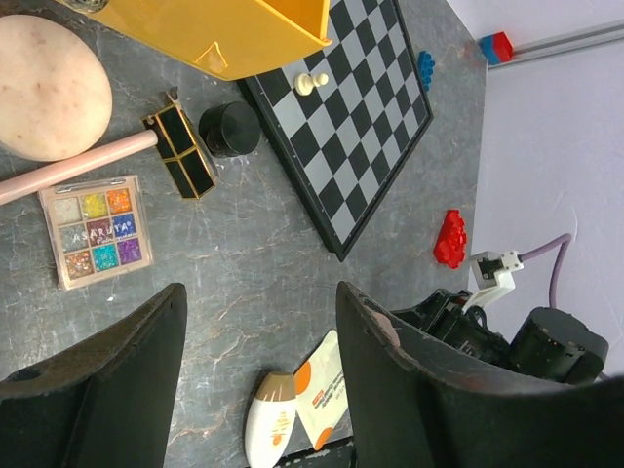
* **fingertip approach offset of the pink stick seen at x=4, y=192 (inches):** 4.1
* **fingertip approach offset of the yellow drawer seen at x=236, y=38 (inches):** 5.0
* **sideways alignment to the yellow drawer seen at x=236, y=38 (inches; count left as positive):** 0.4
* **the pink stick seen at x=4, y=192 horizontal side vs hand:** left
